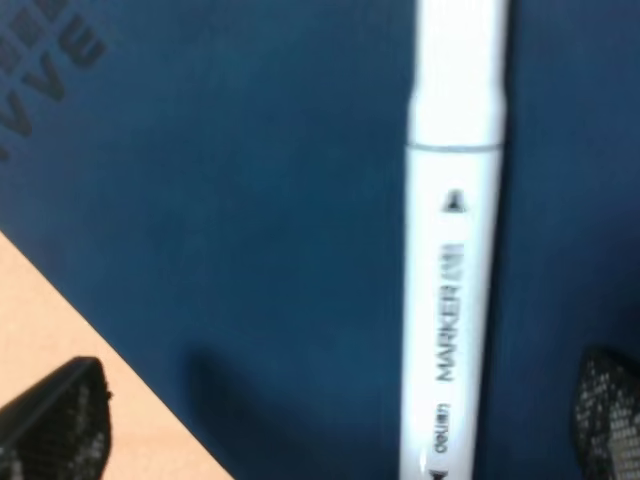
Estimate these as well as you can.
<question>Please report the distance between the lens and point [177, 426]. No need to be exact.</question>
<answer>The depth is 7 inches.</answer>
<question>Give me the range from the camera to point [18, 405]. No need to be exact.</question>
<answer>Looks like 4 inches.</answer>
<question>what's the real distance the pen at pixel [455, 290] to point [18, 405]
No need to be exact.</question>
<answer>I'd say 3 inches.</answer>
<question>Is point [222, 258] or is the pen at pixel [455, 290] the farther one from the camera?</question>
<answer>Point [222, 258] is the farther one.</answer>
<question>Distance of point [364, 235] from the lens? No need to be exact.</question>
<answer>It's about 5 inches away.</answer>
<question>What's the depth of the notebook cover at pixel [251, 221] in this frame? No need to be exact.</question>
<answer>5 inches, roughly.</answer>
<question>Point [148, 56] is how far from the camera? No need to be exact.</question>
<answer>Roughly 5 inches from the viewpoint.</answer>
<question>how far is it point [148, 56] to point [339, 258]
No need to be exact.</question>
<answer>Close to 2 inches.</answer>
